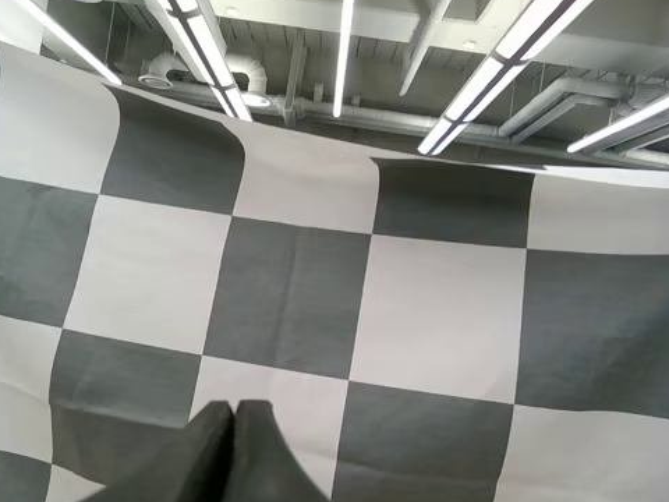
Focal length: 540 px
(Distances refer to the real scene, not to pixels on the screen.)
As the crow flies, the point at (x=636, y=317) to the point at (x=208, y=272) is 17.0 inches.
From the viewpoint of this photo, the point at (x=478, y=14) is 154.7 inches away.
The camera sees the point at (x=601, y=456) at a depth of 20.3 inches.
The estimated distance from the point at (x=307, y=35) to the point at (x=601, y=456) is 201.6 inches.
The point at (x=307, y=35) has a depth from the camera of 201.2 inches.
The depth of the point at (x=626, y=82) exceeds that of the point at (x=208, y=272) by 147.8 inches.
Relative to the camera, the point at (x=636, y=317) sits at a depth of 21.0 inches.
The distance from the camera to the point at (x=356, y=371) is 21.3 inches.
